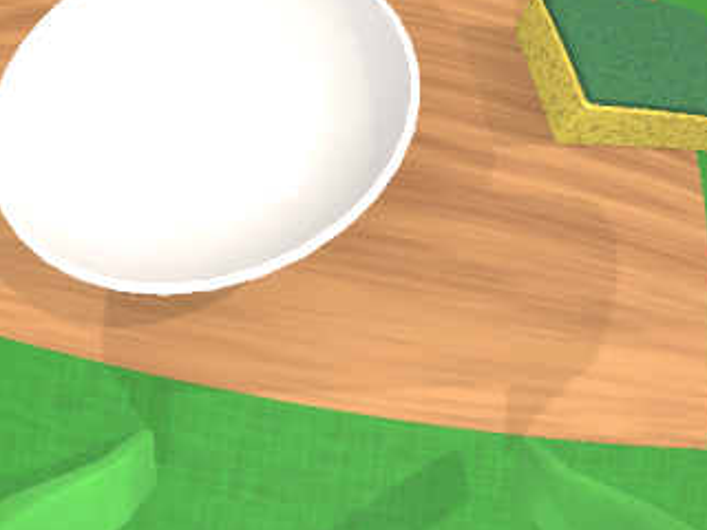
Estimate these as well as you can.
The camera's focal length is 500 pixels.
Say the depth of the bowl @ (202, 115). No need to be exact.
approx. 7 inches
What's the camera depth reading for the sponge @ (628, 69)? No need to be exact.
approx. 7 inches
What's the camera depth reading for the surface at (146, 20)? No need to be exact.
approx. 7 inches
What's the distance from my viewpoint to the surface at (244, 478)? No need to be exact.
approx. 6 inches
